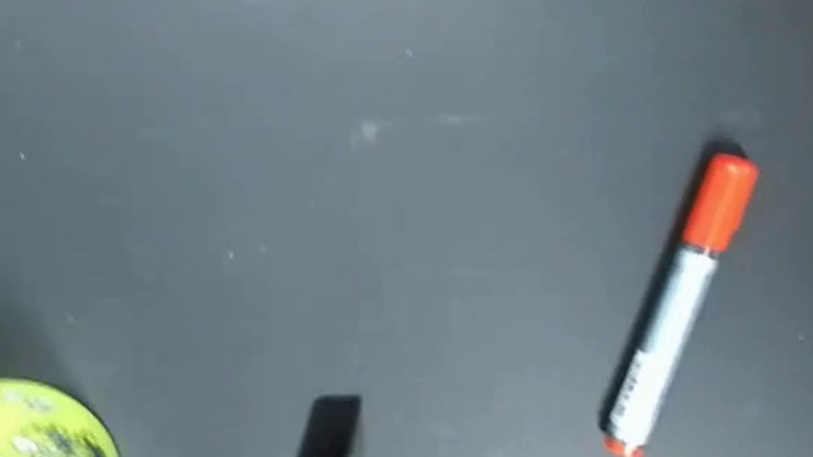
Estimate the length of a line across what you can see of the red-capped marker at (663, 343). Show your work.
Physical span ≈ 13.4 cm
Opposite edges: (618, 454), (739, 157)
Span in the image = √((739 − 618)² + (454 − 157)²) = 321 px
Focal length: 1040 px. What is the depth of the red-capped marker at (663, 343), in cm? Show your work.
Distance = focal length × physical span / span in the image = 1040 × 13.4 / 321 = 43.4 cm
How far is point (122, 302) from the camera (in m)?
0.414
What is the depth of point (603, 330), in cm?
43.2
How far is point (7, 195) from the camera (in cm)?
39.9
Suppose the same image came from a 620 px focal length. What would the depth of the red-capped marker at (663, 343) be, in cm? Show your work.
Distance = focal length × physical span / span in the image = 620 × 13.4 / 321 = 25.9 cm
